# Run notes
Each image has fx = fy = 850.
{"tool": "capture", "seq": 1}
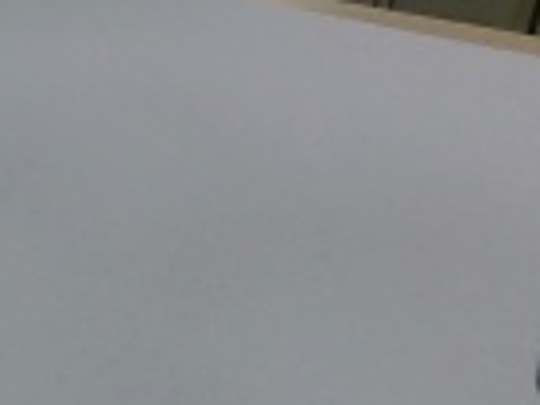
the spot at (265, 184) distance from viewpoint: 0.310 m
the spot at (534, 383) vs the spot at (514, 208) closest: the spot at (534, 383)
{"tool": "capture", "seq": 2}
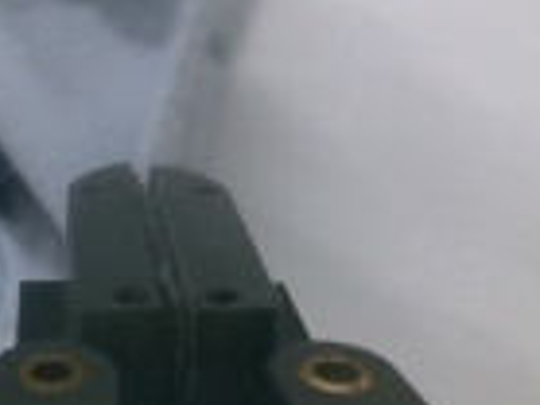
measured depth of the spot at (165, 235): 0.095 m
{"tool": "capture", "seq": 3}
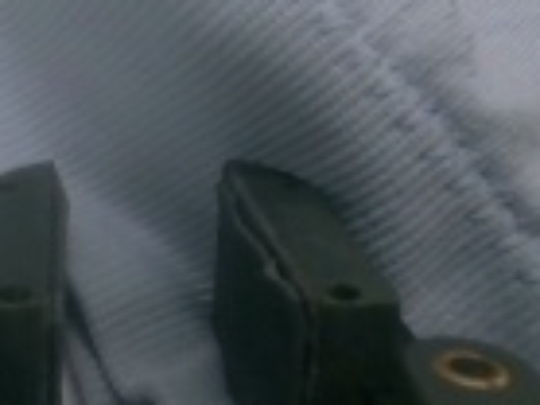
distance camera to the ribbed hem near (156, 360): 0.096 m
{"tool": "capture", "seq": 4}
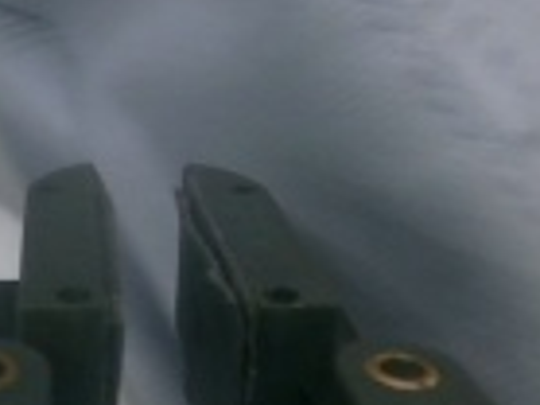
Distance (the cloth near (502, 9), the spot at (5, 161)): 0.103 m
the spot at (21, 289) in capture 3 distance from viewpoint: 0.072 m
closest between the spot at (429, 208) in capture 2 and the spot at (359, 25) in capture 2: the spot at (429, 208) in capture 2
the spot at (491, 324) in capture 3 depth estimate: 0.095 m
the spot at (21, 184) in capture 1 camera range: 0.288 m
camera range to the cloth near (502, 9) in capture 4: 0.181 m
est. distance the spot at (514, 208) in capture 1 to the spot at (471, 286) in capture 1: 0.056 m
